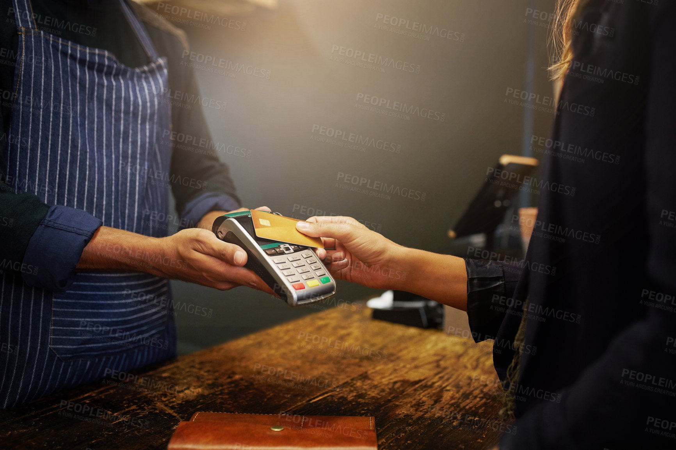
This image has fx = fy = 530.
Which is the closer of the two, the dark jacket sleeve at (489, 294) or the brown leather wallet? Tell me briefly.
The brown leather wallet is nearer.

Longest visible extent of the gold credit card? Roughly is fine. Tell me briefly.
Probably 0.08 metres.

If you measured the brown leather wallet with a tape, what would you get along its longest side? Roughly is fine. Tell me briefly.
0.17 metres.

camera to the card payment terminal distance pls
Roughly is fine. Tell me briefly.
Roughly 0.53 metres.

